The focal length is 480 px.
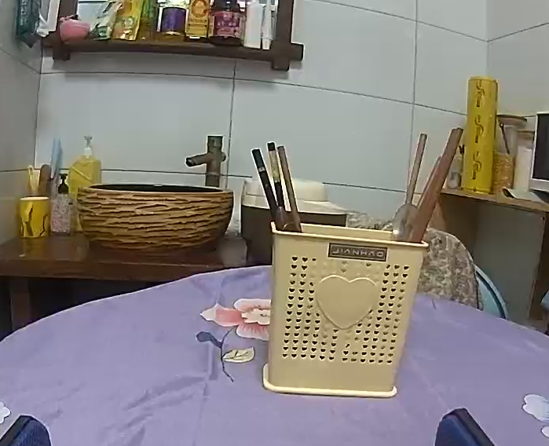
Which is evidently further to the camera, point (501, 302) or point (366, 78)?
point (366, 78)

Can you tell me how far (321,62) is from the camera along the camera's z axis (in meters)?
1.451

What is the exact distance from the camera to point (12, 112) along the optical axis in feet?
3.590

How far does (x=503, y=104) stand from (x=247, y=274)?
117.5 cm

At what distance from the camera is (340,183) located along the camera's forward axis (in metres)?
1.509

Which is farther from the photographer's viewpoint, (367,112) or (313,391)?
(367,112)

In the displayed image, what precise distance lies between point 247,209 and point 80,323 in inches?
20.62

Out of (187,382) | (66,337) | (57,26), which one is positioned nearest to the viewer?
(187,382)

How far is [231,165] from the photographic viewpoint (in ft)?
4.712

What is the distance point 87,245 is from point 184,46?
2.026 ft

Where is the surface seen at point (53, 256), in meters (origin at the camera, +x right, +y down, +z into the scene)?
(-0.475, 0.064, 0.959)

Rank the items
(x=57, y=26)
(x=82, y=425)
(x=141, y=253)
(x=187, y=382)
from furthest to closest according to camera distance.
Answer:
(x=57, y=26)
(x=141, y=253)
(x=187, y=382)
(x=82, y=425)

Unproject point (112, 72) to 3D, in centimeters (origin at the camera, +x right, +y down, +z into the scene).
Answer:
(-47.1, -45.9, 133.4)

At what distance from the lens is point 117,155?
136.6 centimetres

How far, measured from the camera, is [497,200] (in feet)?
3.990

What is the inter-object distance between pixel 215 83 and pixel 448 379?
1145 millimetres

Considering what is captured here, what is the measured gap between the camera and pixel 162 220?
39.21 inches

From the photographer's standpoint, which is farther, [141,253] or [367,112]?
[367,112]

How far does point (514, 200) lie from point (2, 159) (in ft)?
4.266

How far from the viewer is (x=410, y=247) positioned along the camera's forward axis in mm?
417

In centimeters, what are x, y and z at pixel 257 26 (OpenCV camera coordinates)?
(-4.3, -57.6, 132.5)

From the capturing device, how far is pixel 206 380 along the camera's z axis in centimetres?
44.1

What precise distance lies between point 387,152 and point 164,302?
3.499 ft
